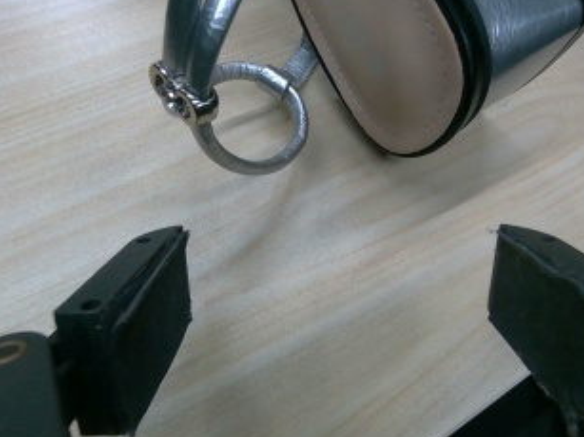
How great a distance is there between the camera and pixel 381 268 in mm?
127

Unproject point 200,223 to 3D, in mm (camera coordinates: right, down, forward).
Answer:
(-28, 1, 130)

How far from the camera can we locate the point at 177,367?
0.367 ft

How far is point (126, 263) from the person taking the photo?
76 millimetres

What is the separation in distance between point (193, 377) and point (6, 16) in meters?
0.158

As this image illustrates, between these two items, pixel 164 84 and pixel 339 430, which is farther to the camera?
pixel 339 430

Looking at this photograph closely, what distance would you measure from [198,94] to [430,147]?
0.234 ft

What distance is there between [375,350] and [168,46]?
92 millimetres

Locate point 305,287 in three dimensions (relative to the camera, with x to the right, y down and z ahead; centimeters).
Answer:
(0.4, 2.1, 12.3)

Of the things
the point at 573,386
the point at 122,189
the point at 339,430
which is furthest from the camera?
the point at 122,189

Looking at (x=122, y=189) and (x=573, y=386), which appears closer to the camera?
(x=573, y=386)

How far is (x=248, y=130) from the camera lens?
147 millimetres

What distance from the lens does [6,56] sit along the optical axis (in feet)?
0.512

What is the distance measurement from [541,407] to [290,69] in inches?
5.43

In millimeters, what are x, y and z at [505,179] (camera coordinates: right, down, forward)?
(76, -14, 143)

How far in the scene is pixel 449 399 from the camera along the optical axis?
111mm

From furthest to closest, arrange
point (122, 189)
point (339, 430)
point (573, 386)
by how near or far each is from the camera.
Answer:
1. point (122, 189)
2. point (339, 430)
3. point (573, 386)

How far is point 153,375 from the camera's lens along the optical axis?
7.5 cm

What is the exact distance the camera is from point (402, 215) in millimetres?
135

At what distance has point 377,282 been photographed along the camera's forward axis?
4.92 inches

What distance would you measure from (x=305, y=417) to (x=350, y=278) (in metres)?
0.041

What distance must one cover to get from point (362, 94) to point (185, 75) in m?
0.070

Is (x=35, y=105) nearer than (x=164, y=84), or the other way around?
(x=164, y=84)
